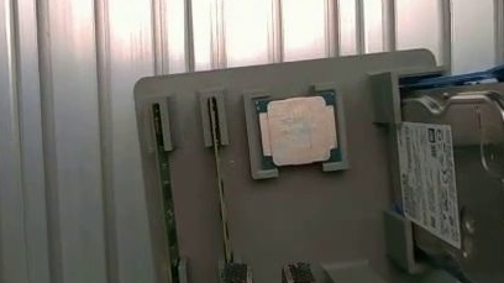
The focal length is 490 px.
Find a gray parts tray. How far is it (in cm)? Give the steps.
Pixel: (316, 210)
Edges: (150, 219), (391, 194)
Span in pixels = √((391 − 150)² + (219 − 194)²) = 242 px
Real span ≈ 16.6 cm
Distance from the camera = focal length × real span / span in pixels = 490 × 16.6 / 242 = 33.6 cm
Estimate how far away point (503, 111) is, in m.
0.194
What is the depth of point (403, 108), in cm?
29.6
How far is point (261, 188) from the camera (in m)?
0.330
